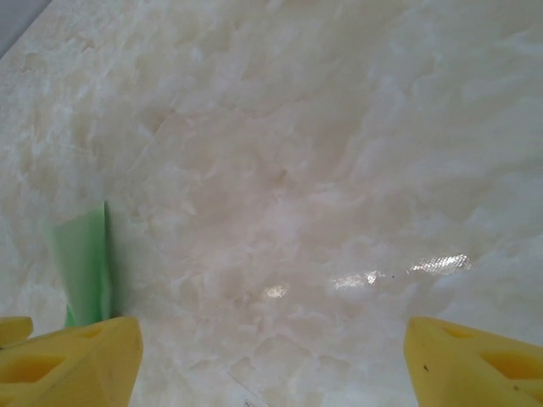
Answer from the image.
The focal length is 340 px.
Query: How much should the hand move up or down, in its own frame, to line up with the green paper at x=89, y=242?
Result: Go 9.7 centimeters down.
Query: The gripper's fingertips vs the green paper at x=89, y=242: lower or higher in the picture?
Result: In the picture, the gripper's fingertips appear lower than the green paper at x=89, y=242.
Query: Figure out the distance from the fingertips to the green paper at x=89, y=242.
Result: My estimate: 28.8 centimeters.
